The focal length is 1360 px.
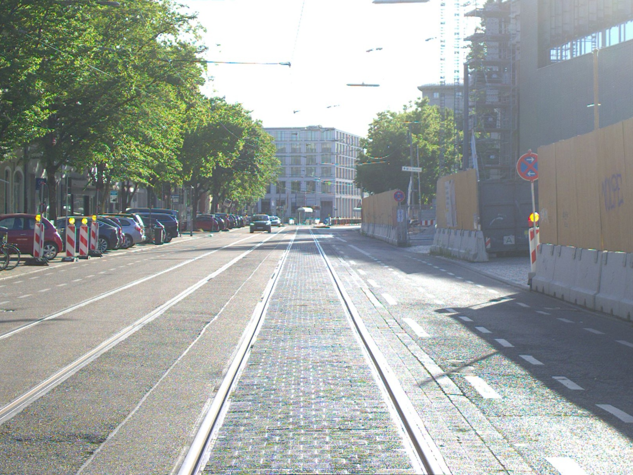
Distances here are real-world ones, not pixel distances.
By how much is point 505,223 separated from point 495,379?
3451 cm

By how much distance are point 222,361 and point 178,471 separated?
602cm

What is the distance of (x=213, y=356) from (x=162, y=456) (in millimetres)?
6174

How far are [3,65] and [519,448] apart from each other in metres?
28.5

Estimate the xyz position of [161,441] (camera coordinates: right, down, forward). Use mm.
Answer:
(-1043, 1358, 9112)

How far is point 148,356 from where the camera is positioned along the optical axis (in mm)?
14480

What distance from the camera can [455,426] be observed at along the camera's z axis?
9.79m

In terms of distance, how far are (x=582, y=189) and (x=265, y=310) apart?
711cm

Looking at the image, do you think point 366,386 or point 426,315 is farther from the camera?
point 426,315

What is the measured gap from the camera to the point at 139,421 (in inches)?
393

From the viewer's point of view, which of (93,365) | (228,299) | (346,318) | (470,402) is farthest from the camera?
(228,299)

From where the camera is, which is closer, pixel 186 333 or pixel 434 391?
pixel 434 391

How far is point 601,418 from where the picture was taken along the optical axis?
33.2 feet

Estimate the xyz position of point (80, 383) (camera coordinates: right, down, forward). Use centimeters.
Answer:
(-210, 128, 1205)

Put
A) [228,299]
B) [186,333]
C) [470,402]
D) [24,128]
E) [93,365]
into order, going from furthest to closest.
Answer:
1. [24,128]
2. [228,299]
3. [186,333]
4. [93,365]
5. [470,402]

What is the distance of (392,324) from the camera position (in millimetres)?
19076

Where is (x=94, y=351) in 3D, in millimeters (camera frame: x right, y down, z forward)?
(-2437, 1240, 14899)

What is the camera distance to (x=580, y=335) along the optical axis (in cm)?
1771

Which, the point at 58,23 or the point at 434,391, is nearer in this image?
the point at 434,391

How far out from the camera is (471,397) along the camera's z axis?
451 inches

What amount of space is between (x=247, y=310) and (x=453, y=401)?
10537 mm

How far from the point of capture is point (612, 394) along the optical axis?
11.8 metres

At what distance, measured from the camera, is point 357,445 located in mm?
8905
